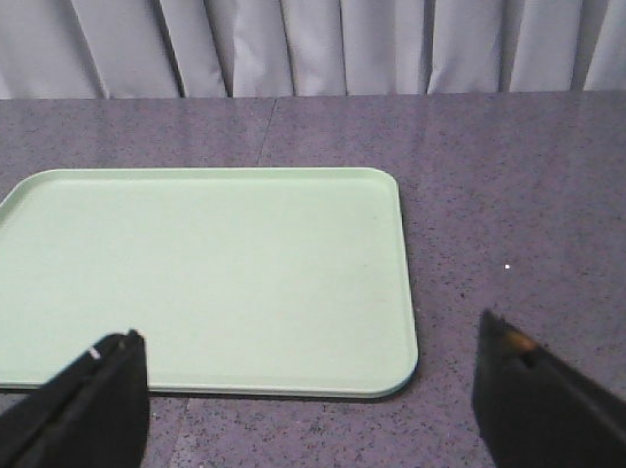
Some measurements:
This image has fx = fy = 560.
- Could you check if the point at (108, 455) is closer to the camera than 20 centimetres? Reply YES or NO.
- YES
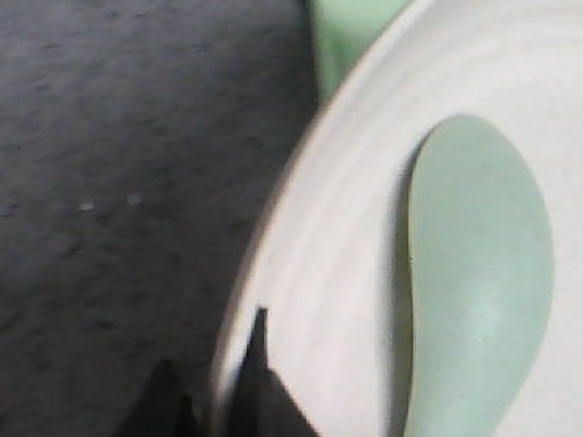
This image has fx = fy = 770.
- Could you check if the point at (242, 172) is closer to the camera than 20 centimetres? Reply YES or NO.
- NO
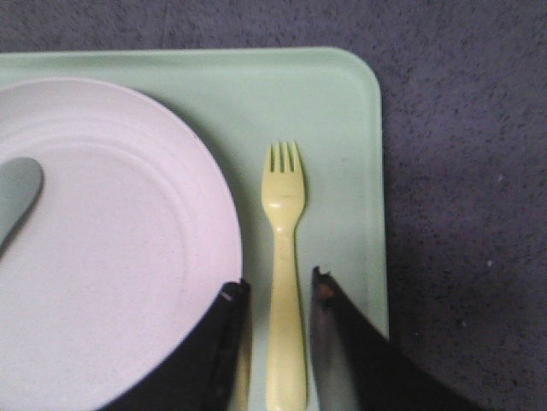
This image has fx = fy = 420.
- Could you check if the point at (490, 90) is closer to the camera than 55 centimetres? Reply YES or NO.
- YES
